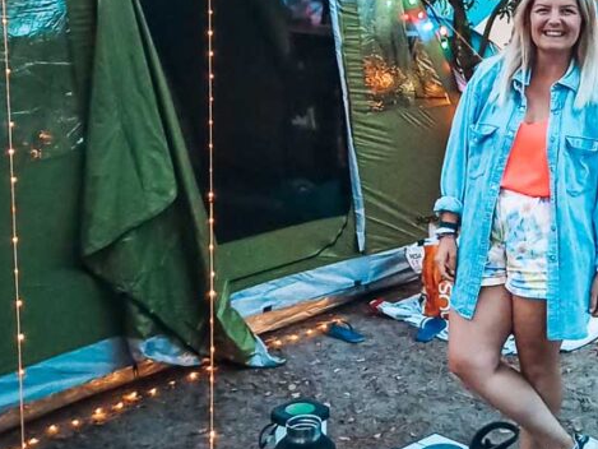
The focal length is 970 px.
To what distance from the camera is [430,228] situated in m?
5.04

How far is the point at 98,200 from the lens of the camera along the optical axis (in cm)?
379

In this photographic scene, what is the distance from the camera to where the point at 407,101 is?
4895mm

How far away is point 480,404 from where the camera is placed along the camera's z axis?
381cm

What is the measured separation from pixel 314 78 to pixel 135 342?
1.49 metres

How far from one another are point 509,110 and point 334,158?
221 centimetres

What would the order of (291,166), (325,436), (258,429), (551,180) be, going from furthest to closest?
(291,166)
(258,429)
(551,180)
(325,436)

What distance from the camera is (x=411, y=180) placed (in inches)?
195

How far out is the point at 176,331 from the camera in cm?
407

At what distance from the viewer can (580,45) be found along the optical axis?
8.29ft

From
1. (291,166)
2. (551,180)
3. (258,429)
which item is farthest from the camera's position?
(291,166)

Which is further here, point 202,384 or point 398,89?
point 398,89

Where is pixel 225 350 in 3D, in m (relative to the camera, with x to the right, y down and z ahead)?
(-0.30, 0.53, 4.18)

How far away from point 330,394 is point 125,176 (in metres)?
1.18

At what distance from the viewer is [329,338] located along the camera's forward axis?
4511 millimetres

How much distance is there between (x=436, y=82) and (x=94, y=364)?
2272mm

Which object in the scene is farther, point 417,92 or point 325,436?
point 417,92

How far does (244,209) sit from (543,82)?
209 centimetres

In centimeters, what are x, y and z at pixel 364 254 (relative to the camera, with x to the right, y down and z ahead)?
(33, 15, 485)

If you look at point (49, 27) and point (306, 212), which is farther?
point (306, 212)

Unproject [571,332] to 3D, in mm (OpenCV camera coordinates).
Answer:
(705, 280, 2460)

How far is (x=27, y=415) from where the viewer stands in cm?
380

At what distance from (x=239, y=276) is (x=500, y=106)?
81.6 inches
